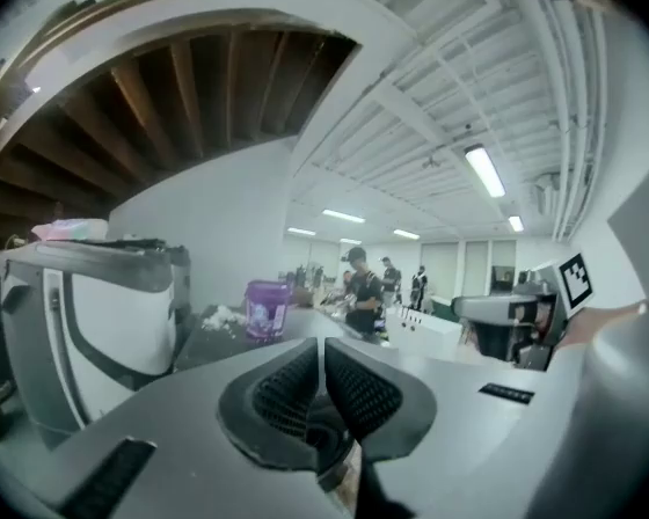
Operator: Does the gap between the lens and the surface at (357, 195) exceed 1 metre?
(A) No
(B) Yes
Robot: (B)
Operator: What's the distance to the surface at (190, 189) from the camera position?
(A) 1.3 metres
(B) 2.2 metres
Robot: (A)
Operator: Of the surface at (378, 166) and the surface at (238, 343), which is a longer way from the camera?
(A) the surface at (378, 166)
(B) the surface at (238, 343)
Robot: (A)
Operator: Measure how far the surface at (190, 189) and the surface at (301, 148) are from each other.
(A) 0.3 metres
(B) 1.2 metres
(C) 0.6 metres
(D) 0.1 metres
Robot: (B)
